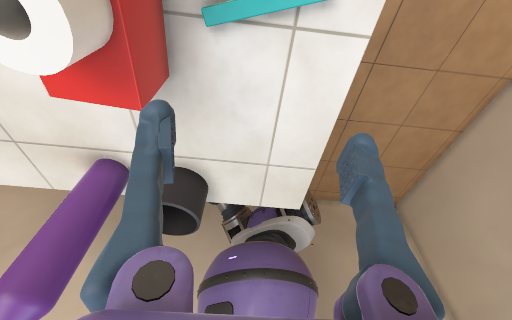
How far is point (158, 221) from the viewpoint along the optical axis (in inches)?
2.73

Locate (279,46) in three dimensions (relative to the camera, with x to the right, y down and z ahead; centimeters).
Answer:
(2.8, -13.6, 26.4)

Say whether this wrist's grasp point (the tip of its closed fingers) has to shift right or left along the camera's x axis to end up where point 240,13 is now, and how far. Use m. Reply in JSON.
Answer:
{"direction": "left", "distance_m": 0.020}

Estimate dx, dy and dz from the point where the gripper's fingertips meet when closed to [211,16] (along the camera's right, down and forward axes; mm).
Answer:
(-52, -140, 102)

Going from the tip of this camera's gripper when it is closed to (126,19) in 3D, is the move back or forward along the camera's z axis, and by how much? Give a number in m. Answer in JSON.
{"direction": "forward", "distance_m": 0.040}

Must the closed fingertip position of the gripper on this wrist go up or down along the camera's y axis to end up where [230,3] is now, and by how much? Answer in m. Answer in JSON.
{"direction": "up", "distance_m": 0.148}

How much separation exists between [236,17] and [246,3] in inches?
0.66

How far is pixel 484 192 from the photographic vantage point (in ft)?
3.552

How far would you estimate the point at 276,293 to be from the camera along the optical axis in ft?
1.962

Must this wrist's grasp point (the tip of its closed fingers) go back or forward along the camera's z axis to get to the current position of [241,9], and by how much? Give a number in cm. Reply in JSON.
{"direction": "forward", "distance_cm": 9.7}

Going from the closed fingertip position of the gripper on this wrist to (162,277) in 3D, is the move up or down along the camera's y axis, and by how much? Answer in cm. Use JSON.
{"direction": "down", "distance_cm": 4.2}

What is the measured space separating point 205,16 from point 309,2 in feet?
0.360

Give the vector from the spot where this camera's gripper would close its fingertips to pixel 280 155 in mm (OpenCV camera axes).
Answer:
(39, 6, 249)

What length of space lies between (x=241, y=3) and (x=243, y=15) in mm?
11

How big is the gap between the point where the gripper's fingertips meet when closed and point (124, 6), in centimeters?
15.2

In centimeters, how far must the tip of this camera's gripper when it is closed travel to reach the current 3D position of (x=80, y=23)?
13.5

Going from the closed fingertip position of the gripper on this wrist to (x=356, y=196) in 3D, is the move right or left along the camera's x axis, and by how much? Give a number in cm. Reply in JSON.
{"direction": "right", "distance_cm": 4.6}

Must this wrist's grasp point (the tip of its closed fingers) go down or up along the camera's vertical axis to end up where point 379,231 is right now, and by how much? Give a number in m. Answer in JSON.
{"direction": "down", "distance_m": 0.041}

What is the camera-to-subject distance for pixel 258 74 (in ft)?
0.945

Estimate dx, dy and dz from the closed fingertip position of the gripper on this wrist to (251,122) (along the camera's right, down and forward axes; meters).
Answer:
(-0.011, -0.043, 0.204)
